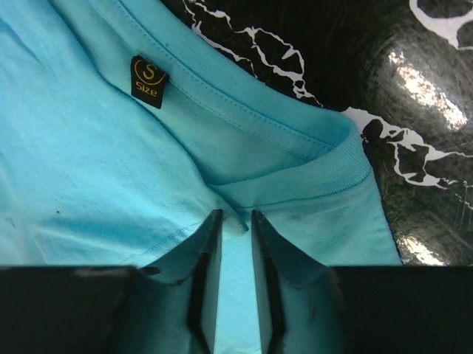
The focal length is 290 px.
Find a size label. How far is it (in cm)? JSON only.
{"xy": [150, 80], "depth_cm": 11.5}
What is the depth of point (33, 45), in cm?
12.5
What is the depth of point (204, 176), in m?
0.146
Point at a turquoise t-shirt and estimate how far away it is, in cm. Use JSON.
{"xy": [111, 177], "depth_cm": 16.3}
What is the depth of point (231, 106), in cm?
11.9
